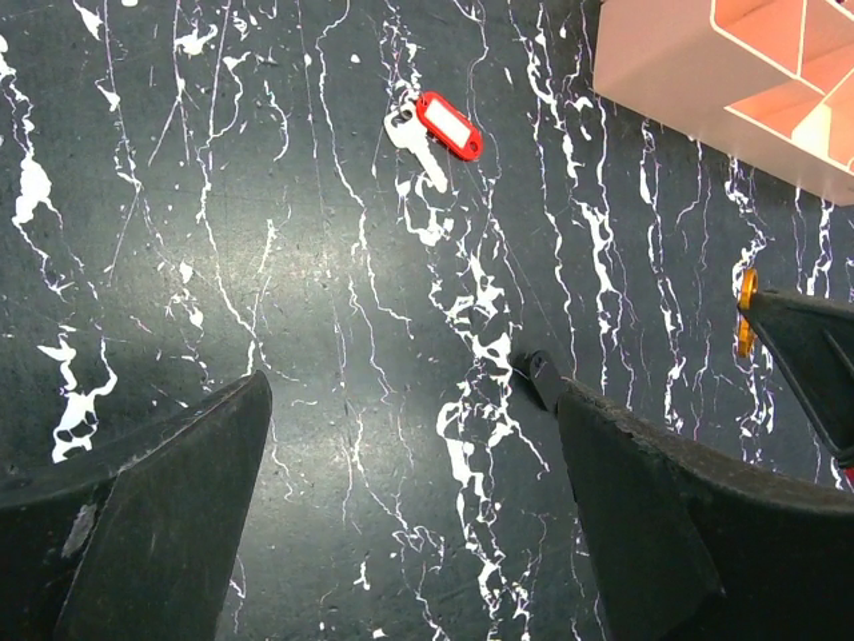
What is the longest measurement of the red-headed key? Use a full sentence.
Measured along its longest side, the red-headed key is about 48 millimeters.
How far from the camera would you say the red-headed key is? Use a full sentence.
From where the picture was taken, the red-headed key is about 303 millimeters away.
